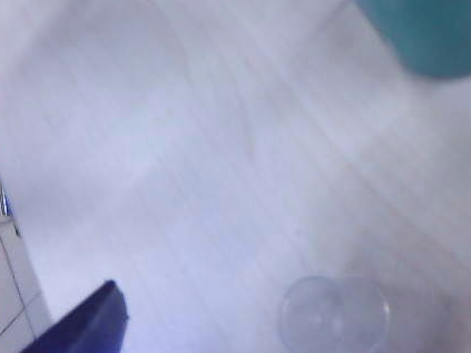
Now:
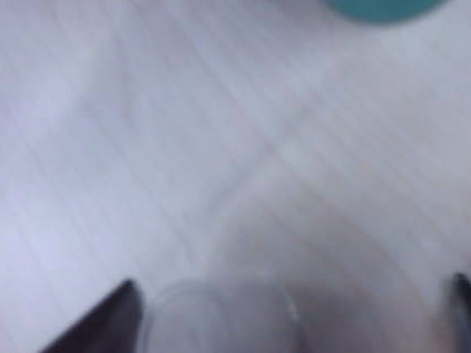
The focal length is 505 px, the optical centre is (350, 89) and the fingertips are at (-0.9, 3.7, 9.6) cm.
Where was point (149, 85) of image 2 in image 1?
[263, 126]
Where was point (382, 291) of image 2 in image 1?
[455, 290]
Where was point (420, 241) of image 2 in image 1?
out of view
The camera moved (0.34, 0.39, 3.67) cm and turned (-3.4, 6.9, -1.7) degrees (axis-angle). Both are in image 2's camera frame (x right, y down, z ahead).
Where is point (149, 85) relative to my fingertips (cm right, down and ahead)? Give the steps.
Same point in image 1: (263, 126)
Lens distortion: small
Without the rotation = (263, 126) rotated by (3.4, -6.9, 1.7) degrees = (198, 93)
Shift in x = 198 − 149 = 49 px
Pixels from centre = 198 − 350 = -152 px
Depth = (focal length × move right − pixels from centre × move ahead) / shift = (505 × 0.34 − (-152) × 3.67) / 49 = (171.7 − (-557.84)) / 49 = 729.54 / 49 = 14.9 cm
Right of the camera = (x − centre x) × depth / focal length = (149 − 350) × 14.9 / 505 = -5.9 cm
Down from the camera = (y − centre y) × depth / focal length = (85 − 89) × 14.9 / 505 = -0.1 cm
From the fingertips = (right, down, depth) − fingertips = (-5.9, -0.1, 14.9) − (-0.9, 3.7, 9.6) = (-5.0, -3.8, 5.3) cm
Between the fingers? no
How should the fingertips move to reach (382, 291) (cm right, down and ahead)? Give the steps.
Same point in image 1: (455, 290)
Lens distortion: small
Without the rotation = (455, 290) rotated by (3.4, -6.9, 1.7) degrees = (386, 255)
Shift in y = 255 − 291 = -36 px
Pixels from centre = 255 − 89 = 166 px
Depth = (focal length × move down − pixels from centre × move ahead) / shift = (505 × 0.39 − 166 × 3.67) / (-36) = (196.95 − 609.22) / (-36) = -412.27 / (-36) = 11.5 cm
Right of the camera = (x − centre x) × depth / focal length = (382 − 350) × 11.5 / 505 = 0.7 cm
Down from the camera = (y − centre y) × depth / focal length = (291 − 89) × 11.5 / 505 = 4.6 cm
From the fingertips = (right, down, depth) − fingertips = (0.7, 4.6, 11.5) − (-0.9, 3.7, 9.6) = (1.6, 0.9, 1.9) cm
Between the fingers? maybe
